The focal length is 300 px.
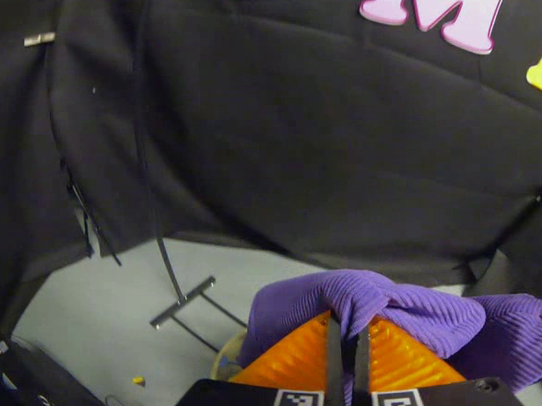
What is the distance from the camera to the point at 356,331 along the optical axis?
0.118 metres

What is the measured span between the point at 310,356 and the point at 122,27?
96.1 centimetres

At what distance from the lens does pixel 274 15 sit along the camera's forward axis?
1.794 ft

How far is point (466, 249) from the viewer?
905 millimetres

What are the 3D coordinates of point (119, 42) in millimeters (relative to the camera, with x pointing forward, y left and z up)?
(684, 503, 508)

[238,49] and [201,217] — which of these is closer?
[238,49]

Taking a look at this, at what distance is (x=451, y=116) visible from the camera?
1.996 ft

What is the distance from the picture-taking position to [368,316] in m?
0.122

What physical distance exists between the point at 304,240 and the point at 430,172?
0.497 m

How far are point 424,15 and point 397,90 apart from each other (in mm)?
225

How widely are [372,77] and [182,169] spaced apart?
2.170ft

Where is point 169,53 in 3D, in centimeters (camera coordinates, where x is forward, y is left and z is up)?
(67.5, 30.5, 43.5)

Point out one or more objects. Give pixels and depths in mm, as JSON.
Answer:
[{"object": "purple ribbed knit garment", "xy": [403, 310], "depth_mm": 127}]

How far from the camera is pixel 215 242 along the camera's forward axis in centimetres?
114.5

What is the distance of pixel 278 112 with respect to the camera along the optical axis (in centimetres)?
71.3

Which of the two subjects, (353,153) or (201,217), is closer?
(353,153)

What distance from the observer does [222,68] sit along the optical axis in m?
0.671

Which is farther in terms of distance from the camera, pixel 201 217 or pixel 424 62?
pixel 201 217
